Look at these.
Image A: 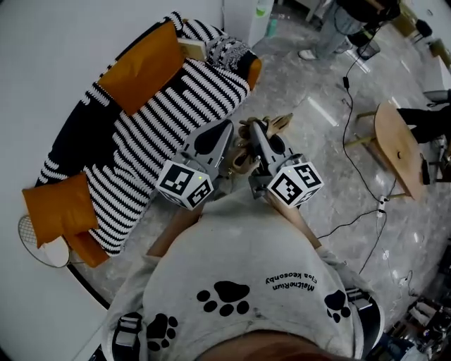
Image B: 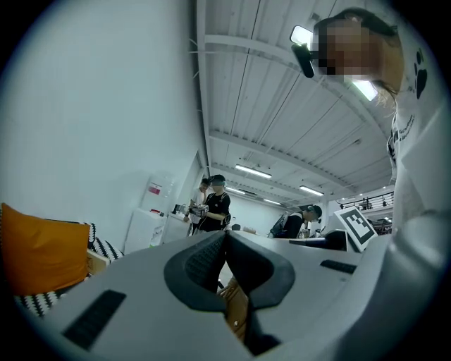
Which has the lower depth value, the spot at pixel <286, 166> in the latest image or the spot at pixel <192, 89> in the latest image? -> the spot at pixel <192, 89> in the latest image
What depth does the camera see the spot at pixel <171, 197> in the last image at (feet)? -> 6.3 ft
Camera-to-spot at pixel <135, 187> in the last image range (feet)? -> 3.1 ft
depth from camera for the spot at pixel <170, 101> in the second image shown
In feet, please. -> 3.4 ft
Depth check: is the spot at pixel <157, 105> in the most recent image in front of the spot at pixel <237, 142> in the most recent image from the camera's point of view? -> yep
